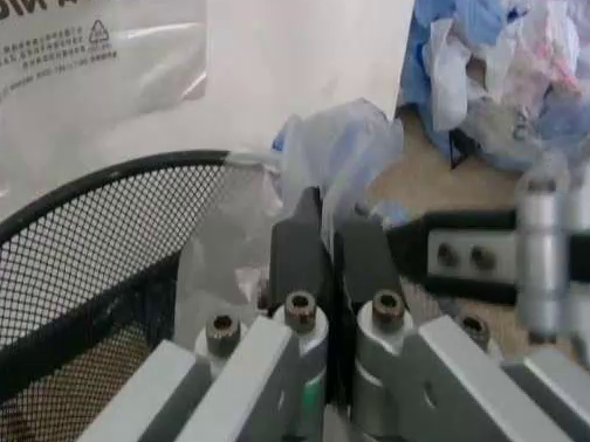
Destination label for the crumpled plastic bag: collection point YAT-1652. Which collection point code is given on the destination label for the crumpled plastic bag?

YAT-1652

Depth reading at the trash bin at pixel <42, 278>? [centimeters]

Looks like 38.5 cm.

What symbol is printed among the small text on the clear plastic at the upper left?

A triangular recycling symbol

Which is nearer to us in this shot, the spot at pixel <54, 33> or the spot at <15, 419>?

The spot at pixel <54, 33> is nearer the lens.

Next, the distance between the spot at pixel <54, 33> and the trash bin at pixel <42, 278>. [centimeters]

My estimate is 19.4 cm.

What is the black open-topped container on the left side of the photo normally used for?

It is normally used for holding waste.

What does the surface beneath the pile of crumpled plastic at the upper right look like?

It is a plain tan or beige surface.

